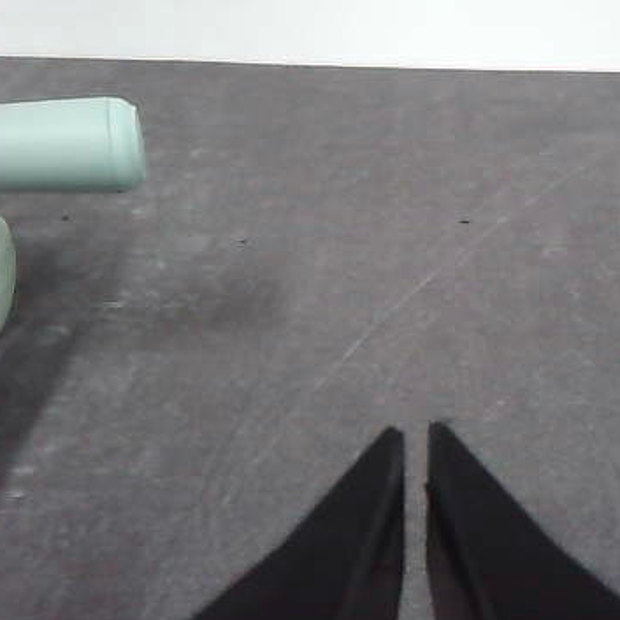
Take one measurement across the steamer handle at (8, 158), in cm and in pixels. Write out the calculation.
True size ≈ 2.8 cm
Endpoints: (6, 105), (10, 191)
Apparent size = √((10 − 6)² + (191 − 105)²) = 86 px
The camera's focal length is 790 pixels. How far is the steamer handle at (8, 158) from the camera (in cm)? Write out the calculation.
Depth = focal length × true size ÷ apparent size = 790 × 2.8 ÷ 86 = 25.7 cm
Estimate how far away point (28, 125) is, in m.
0.256
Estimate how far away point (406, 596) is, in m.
0.250
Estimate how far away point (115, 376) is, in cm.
33.2
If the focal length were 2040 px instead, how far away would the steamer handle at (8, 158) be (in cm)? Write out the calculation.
Depth = focal length × true size ÷ apparent size = 2040 × 2.8 ÷ 86 = 66.4 cm
